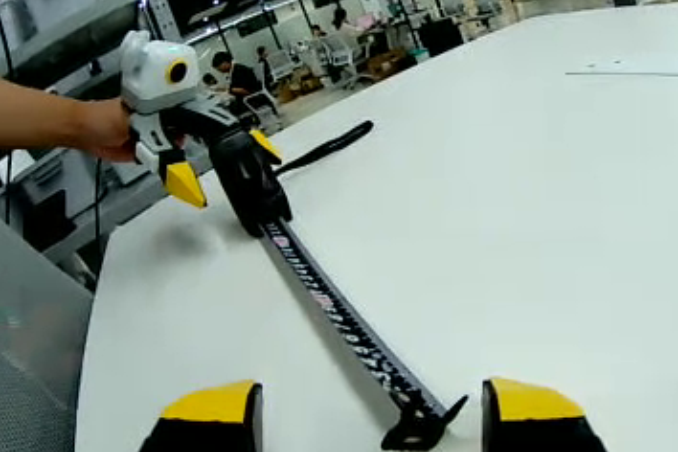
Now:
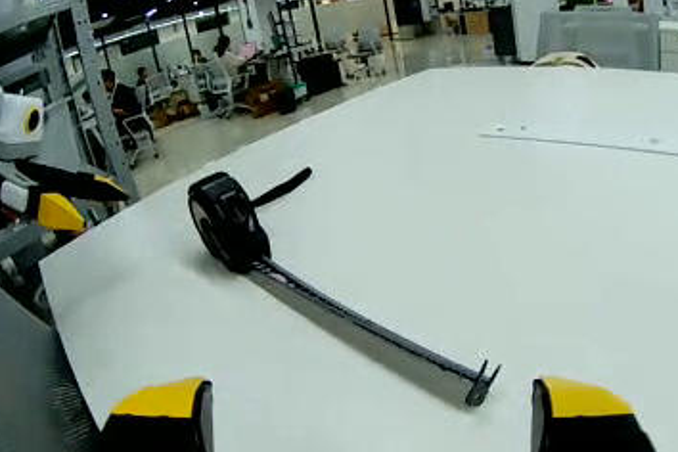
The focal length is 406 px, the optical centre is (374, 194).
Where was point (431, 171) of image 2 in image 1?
[501, 115]
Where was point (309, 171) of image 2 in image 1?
[369, 125]
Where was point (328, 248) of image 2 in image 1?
[352, 207]
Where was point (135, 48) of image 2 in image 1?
[253, 30]
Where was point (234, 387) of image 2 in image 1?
[190, 364]
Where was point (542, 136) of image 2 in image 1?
[640, 70]
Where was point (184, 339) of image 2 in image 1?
[178, 308]
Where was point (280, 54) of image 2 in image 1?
[398, 22]
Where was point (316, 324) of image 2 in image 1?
[297, 299]
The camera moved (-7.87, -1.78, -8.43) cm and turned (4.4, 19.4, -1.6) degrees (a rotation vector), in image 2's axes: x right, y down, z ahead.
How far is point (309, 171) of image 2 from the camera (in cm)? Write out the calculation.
Same point in image 1: (369, 125)
Lens distortion: small
Corrected for the turn = (369, 125) rotated by (-4.4, -19.4, 1.6) degrees = (228, 152)
Disparity in x = 228 − 309 = -81 px
Pixels from centre = 228 − 374 = -146 px
Depth = (focal length × move right − pixels from centre × move ahead) ÷ disparity = (406 × (-7.87) − (-146) × (-8.43)) ÷ (-81) = (-3195.22 − 1230.78) ÷ (-81) = -4426 ÷ (-81) = 54.6 cm
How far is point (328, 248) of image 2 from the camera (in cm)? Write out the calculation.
Same point in image 1: (352, 207)
Lens distortion: small
Corrected for the turn = (352, 207) rotated by (-4.4, -19.4, 1.6) degrees = (204, 238)
Disparity in x = 204 − 328 = -124 px
Pixels from centre = 204 − 374 = -170 px
Depth = (focal length × move right − pixels from centre × move ahead) ÷ disparity = (406 × (-7.87) − (-170) × (-8.43)) ÷ (-124) = (-3195.22 − 1433.1) ÷ (-124) = -4628.32 ÷ (-124) = 37.3 cm
